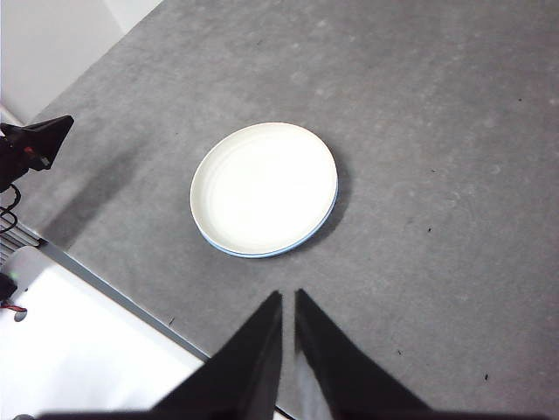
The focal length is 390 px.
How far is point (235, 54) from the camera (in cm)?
74.4
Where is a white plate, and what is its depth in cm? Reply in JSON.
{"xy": [265, 185], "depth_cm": 54.9}
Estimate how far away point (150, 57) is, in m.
0.80
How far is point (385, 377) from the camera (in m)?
0.08
